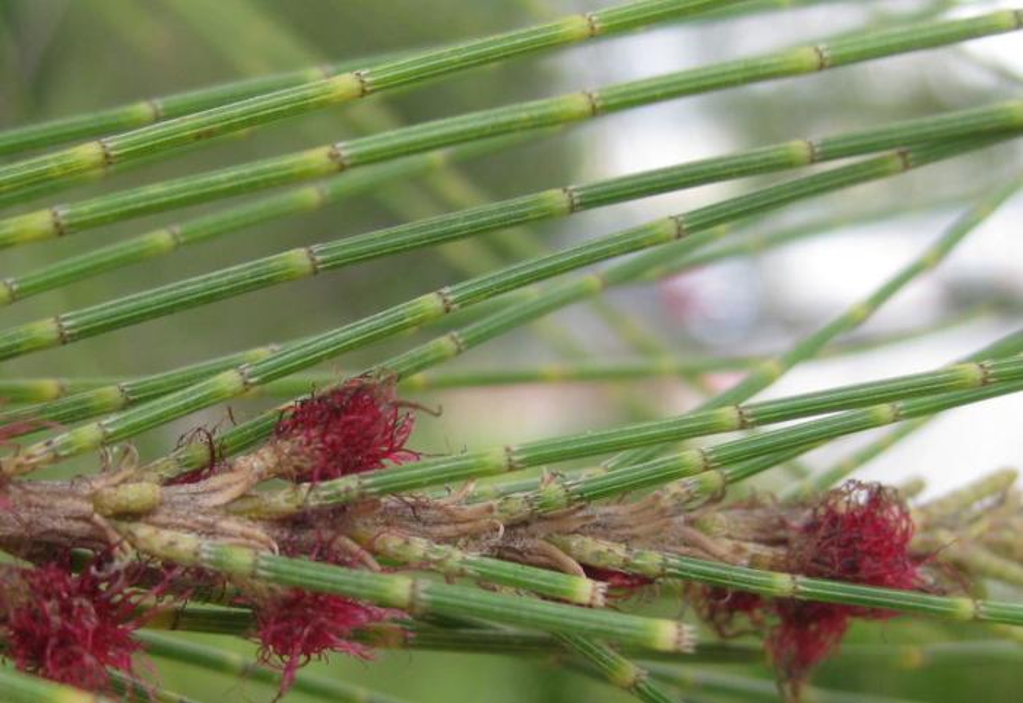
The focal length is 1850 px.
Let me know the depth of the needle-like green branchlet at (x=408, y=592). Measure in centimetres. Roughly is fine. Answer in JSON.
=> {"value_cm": 5}
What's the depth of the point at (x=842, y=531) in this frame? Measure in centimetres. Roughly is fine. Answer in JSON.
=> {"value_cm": 7}
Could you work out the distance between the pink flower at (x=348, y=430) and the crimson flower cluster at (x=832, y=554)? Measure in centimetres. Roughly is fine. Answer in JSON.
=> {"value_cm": 2}
